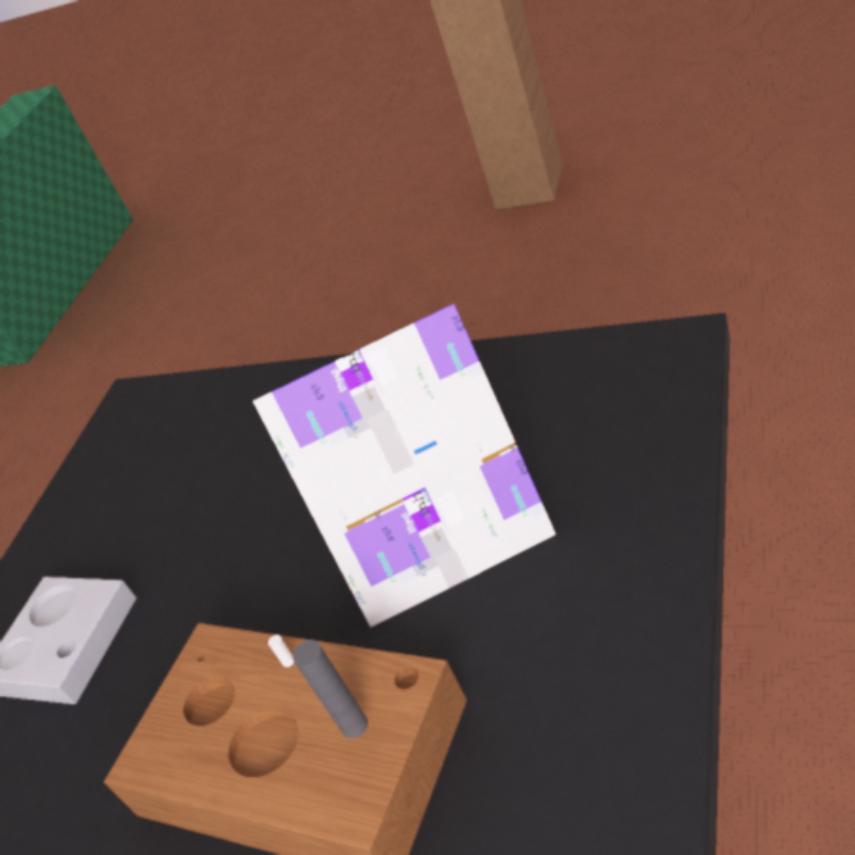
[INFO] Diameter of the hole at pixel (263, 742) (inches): 1.7
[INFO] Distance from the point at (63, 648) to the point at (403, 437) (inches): 11.3
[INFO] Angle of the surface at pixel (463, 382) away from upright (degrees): 22
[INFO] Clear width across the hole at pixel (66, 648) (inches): 0.6
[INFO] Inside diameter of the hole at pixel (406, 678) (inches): 0.6
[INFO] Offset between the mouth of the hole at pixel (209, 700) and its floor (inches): 0.4
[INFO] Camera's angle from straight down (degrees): 51
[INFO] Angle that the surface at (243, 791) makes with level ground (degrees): 0
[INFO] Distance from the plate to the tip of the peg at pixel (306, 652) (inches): 2.7
